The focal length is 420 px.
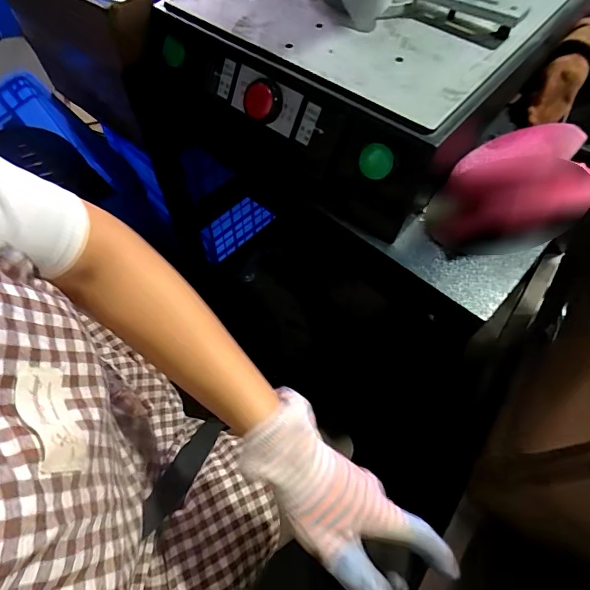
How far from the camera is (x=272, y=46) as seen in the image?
41.3 centimetres

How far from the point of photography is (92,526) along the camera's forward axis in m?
0.220

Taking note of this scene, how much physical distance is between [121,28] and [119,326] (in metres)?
0.438

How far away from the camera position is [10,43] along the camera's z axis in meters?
1.920

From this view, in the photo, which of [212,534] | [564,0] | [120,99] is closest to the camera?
[212,534]

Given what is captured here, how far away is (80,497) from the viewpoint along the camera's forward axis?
0.216 m

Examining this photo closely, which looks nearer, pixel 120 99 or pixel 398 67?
pixel 398 67

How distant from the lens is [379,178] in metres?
0.404

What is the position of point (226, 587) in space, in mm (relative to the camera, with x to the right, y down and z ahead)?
(-67, 276, 401)

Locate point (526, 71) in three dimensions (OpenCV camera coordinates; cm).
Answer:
(23.9, -23.4, 44.5)

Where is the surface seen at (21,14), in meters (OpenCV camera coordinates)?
(-0.459, -0.471, 0.648)

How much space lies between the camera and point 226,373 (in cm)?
30.9

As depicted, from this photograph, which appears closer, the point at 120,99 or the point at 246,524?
the point at 246,524

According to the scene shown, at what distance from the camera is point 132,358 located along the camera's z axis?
50.6 cm

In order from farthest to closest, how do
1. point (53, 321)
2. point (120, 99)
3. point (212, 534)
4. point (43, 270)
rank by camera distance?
point (120, 99) > point (212, 534) > point (43, 270) > point (53, 321)

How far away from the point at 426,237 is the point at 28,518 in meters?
0.376

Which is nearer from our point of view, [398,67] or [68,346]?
[68,346]

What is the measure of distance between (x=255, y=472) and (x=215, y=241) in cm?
83.4

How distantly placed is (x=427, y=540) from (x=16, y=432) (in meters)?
0.281

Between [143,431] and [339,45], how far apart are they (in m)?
0.423

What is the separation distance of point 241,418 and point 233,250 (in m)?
0.869

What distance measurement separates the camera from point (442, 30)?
0.437 m

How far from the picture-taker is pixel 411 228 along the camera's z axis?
1.376ft
